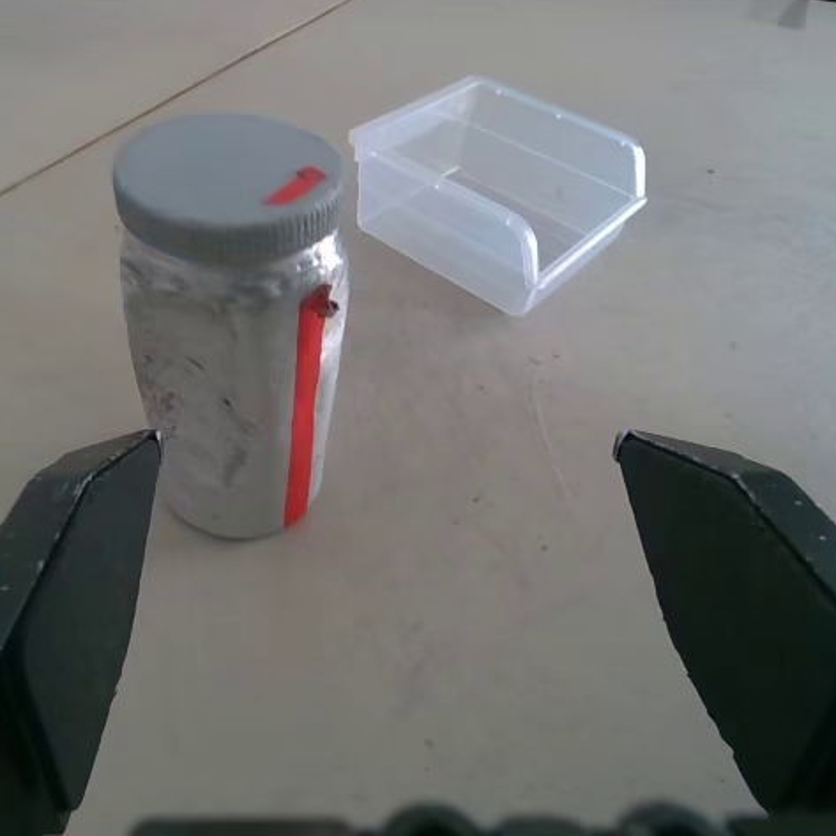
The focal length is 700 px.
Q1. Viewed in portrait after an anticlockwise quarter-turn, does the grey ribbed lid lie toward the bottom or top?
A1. bottom

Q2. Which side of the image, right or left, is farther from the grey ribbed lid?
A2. right

